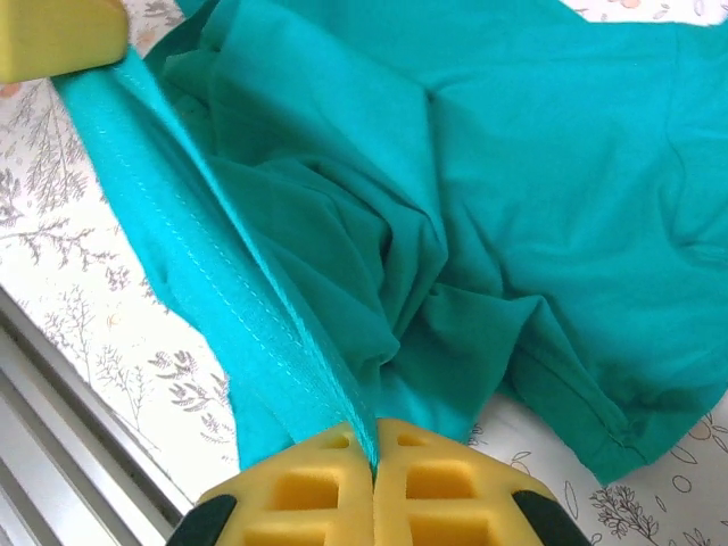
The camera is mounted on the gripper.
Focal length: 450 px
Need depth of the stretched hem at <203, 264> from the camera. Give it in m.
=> ~0.113 m.
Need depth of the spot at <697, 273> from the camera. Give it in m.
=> ~0.173 m.
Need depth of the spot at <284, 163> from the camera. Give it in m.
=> ~0.195 m.
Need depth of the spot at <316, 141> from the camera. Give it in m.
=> ~0.202 m.
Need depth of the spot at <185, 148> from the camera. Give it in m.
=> ~0.120 m.
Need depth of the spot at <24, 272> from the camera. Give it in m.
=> ~0.297 m.
